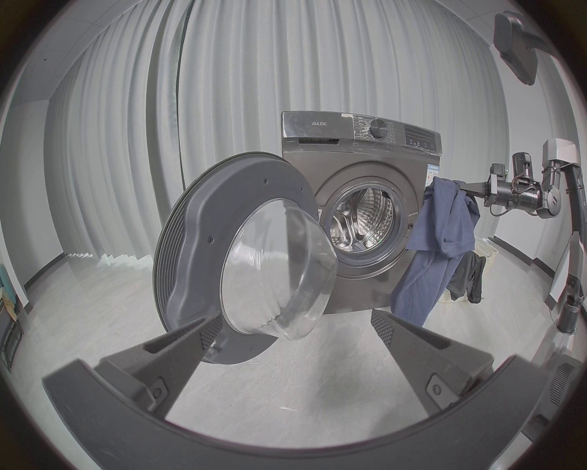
### How much extra distance from the camera does the spot at pixel (182, 129) have compared with the spot at pixel (336, 149), in cm? Digits only.
34.5

### In terms of depth, which comes first from the camera: the spot at pixel (257, 202) or the spot at pixel (192, 200)?
spot at pixel (192, 200)

### Does the spot at pixel (392, 158) lie farther from the camera than the spot at pixel (252, 188)?
yep

### Distance of the spot at pixel (193, 260) from the lens, in cm? Digits only.
16.6

